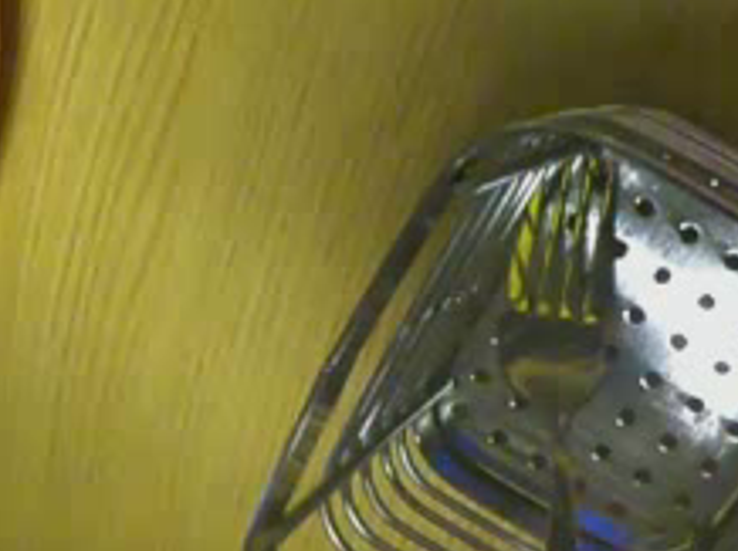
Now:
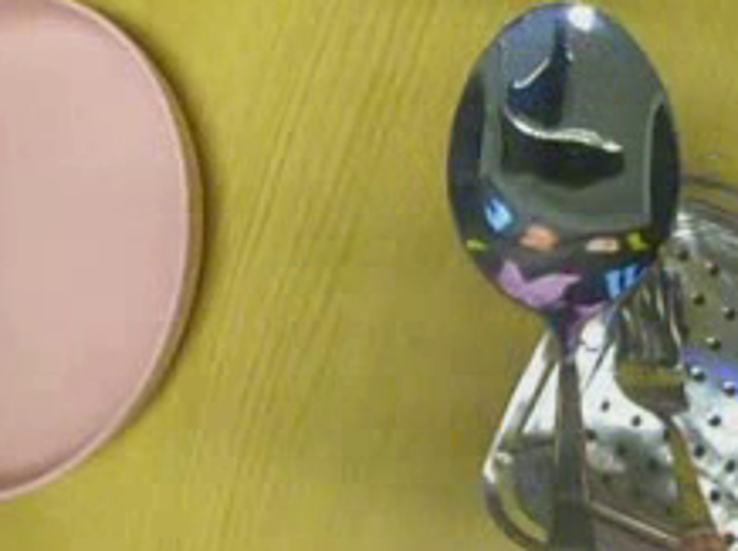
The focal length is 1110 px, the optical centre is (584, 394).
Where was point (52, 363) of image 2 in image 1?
out of view
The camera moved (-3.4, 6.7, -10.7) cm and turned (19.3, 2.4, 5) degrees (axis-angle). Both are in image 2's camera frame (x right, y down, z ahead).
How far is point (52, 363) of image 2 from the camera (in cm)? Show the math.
In image 1: out of view, so can't triangulate
Depth by eye ≈ 38.1 cm
